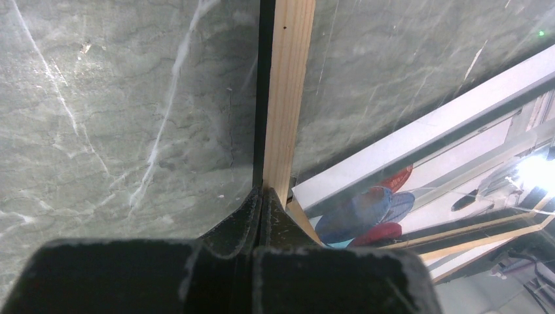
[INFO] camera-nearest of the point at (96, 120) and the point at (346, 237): The point at (96, 120)
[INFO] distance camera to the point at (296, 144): 6.4 inches
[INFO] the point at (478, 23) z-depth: 6.0 inches
